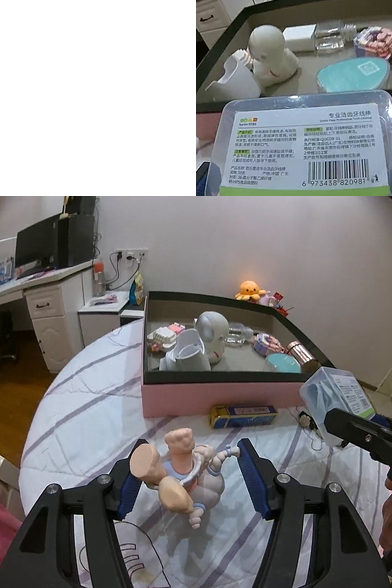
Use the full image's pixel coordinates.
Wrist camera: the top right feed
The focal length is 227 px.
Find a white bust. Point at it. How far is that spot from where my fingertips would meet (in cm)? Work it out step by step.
Where the fingertips would meet: pixel (305, 166), depth ≈ 12.9 cm
White bust: pixel (270, 58), depth ≈ 24.5 cm
Forward = object depth − fingertip depth = 24.5 − 12.9 = 11.6 cm
Right of the fingertips ≈ -3.7 cm
Down from the fingertips ≈ -8.8 cm
Total distance = √(forward² + right² + down²) = √(11.6² + (-3.7)² + (-8.8)²) = 15.0 cm
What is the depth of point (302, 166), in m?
0.09
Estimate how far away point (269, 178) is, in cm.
9.1
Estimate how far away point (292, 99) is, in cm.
11.0
